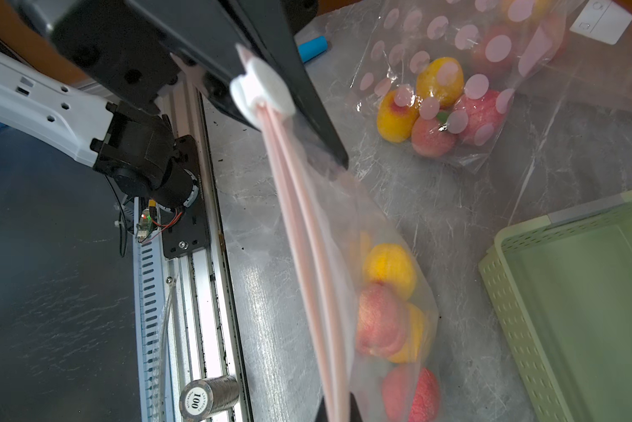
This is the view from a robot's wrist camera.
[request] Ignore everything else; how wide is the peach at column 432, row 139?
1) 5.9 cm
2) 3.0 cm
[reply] 1
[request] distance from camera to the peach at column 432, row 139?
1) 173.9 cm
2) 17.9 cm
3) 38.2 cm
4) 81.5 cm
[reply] 3
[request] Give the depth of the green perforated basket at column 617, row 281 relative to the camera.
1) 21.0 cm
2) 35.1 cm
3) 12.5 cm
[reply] 2
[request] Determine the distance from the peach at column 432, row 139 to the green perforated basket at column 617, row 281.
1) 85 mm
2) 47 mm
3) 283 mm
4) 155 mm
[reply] 3
